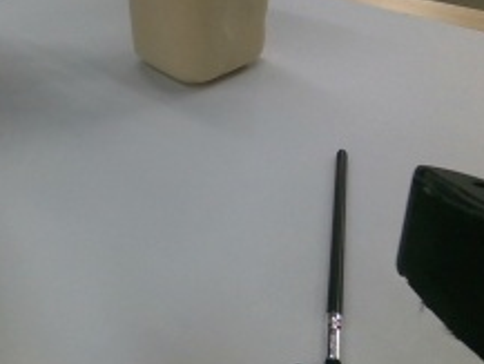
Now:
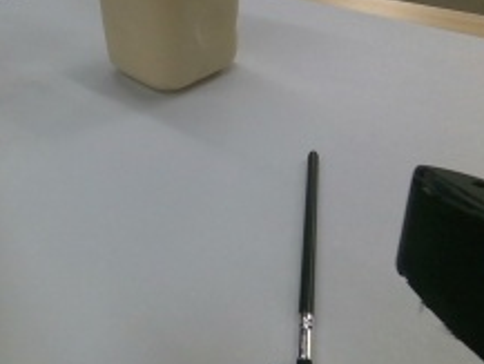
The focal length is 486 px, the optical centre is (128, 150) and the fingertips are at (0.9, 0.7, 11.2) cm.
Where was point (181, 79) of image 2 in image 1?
[208, 72]
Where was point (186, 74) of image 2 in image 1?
[212, 68]
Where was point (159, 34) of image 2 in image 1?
[188, 26]
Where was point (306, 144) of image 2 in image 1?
[334, 141]
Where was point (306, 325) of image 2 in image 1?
[335, 325]
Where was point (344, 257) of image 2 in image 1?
[373, 258]
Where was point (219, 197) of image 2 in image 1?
[245, 193]
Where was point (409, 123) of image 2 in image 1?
[439, 123]
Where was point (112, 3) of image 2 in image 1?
out of view
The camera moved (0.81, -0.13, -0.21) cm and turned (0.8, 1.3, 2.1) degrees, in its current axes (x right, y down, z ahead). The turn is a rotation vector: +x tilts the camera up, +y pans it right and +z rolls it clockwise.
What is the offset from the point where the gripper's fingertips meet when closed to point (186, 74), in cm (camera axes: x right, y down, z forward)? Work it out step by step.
Match in image 1: (212, 68)
Lens distortion: small
Without the rotation = (212, 68) rotated by (-0.8, -1.3, -2.1) degrees = (198, 72)
Parallax in x = 198 - 186 = 12 px
Pixels from centre = 198 - 128 = 70 px
Depth = (focal length * move right - pixels from centre * move ahead) / parallax = (486 * 0.81 - 70 * (-0.21)) / 12 = (393.66 - (-14.7)) / 12 = 408.36 / 12 = 34.0 cm
Right of the camera = (x - centre x) * depth / focal length = (186 - 128) * 34.0 / 486 = 4.1 cm
Down from the camera = (y - centre y) * depth / focal length = (74 - 150) * 34.0 / 486 = -5.3 cm
Offset = (right, down, depth) - fingertips = (4.1, -5.3, 34.0) - (0.9, 0.7, 11.2) = (3.2, -6.0, 22.8) cm
Would the fingertips close on that exact spot? no
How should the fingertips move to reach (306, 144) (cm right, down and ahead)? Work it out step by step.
Match in image 1: (334, 141)
Lens distortion: small
Without the rotation = (334, 141) rotated by (-0.8, -1.3, -2.1) degrees = (321, 141)
Parallax in x = 321 - 306 = 15 px
Pixels from centre = 321 - 128 = 193 px
Depth = (focal length * move right - pixels from centre * move ahead) / parallax = (486 * 0.81 - 193 * (-0.21)) / 15 = (393.66 - (-40.53)) / 15 = 434.19 / 15 = 28.9 cm
Right of the camera = (x - centre x) * depth / focal length = (306 - 128) * 28.9 / 486 = 10.6 cm
Down from the camera = (y - centre y) * depth / focal length = (144 - 150) * 28.9 / 486 = -0.4 cm
Offset = (right, down, depth) - fingertips = (10.6, -0.4, 28.9) - (0.9, 0.7, 11.2) = (9.7, -1.1, 17.7) cm
Would the fingertips close on that exact spot? no
